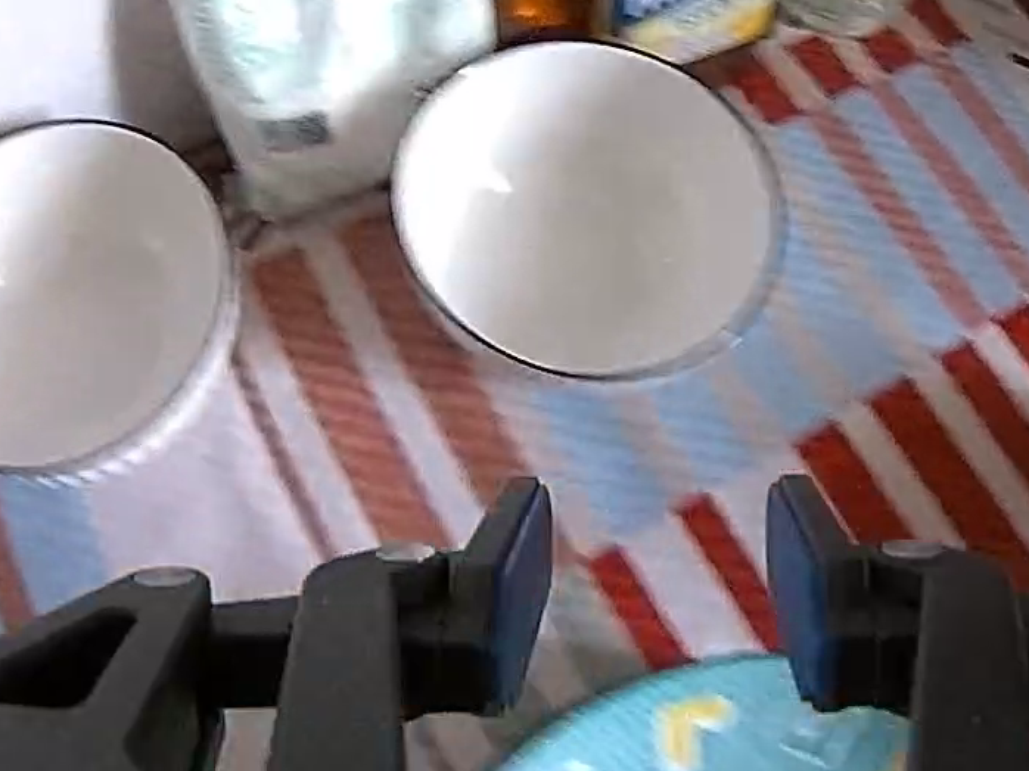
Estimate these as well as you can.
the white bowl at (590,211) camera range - 14.6 inches
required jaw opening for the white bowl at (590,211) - 4.7 inches
